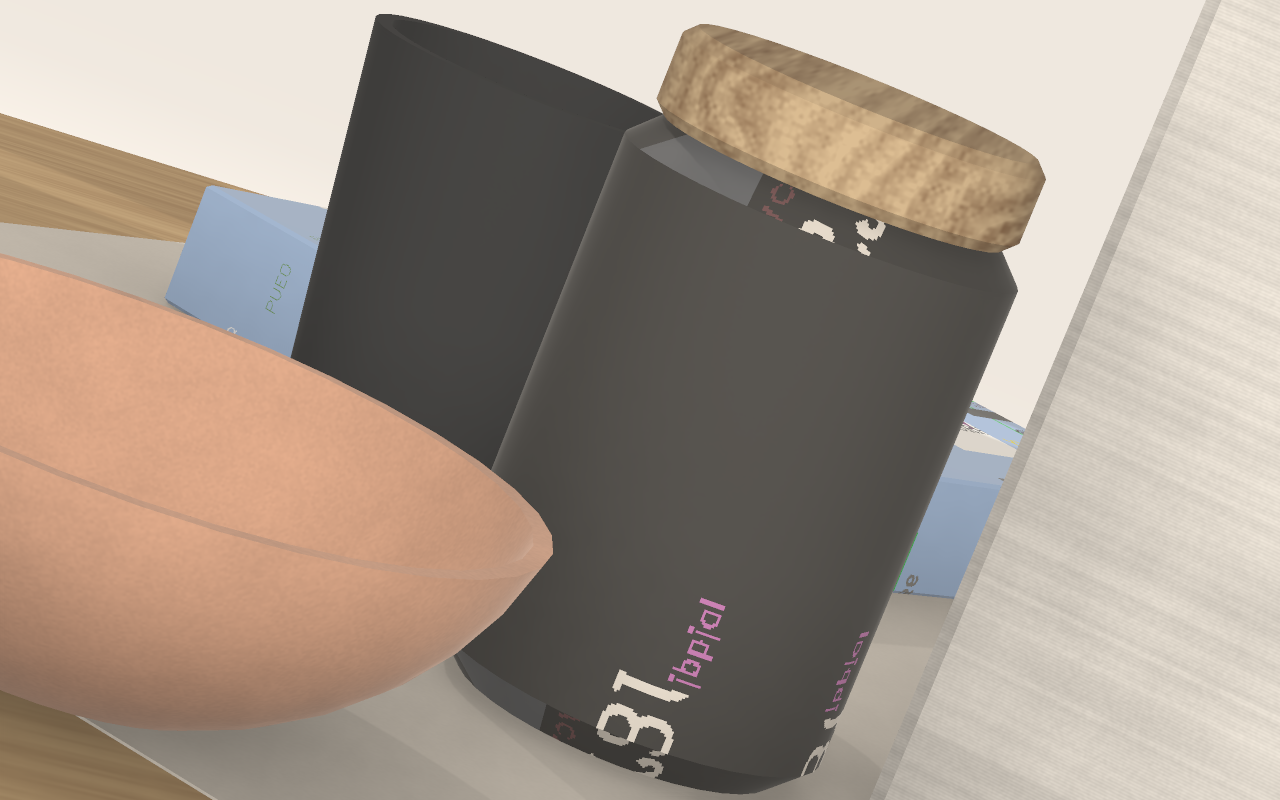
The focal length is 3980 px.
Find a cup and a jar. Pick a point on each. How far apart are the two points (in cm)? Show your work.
Cup: pixel (455, 224), depth ≈ 69.5 cm
Jar: pixel (748, 410), depth ≈ 60.4 cm
Gap across the image ≈ 5.8 cm
Depth gap = 69.5 - 60.4 = 9.1 cm
Straight-line distance = √(gap across the image² + depth gap²) = √(5.8² + 9.1²) = 10.8 cm
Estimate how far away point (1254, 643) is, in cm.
63.0
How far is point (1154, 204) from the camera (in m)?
0.634
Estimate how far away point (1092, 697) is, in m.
0.640
